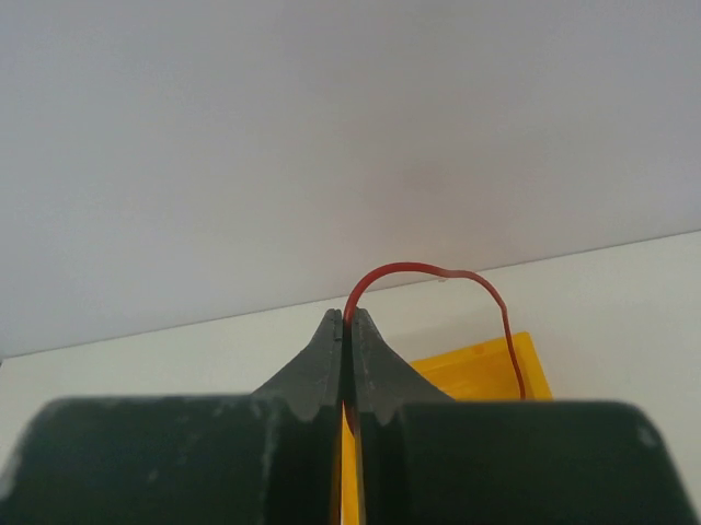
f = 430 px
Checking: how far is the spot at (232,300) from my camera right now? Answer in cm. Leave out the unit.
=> 46.3
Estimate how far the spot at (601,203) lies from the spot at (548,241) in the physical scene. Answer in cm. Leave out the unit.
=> 5.5
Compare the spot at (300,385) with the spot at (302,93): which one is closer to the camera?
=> spot at (300,385)
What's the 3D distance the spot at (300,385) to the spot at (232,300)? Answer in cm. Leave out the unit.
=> 39.9
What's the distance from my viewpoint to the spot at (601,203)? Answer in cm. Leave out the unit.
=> 31.0
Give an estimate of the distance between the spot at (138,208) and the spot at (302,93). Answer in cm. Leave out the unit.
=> 16.7
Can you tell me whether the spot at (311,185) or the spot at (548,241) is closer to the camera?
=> spot at (311,185)
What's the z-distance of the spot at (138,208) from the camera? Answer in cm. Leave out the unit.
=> 31.8
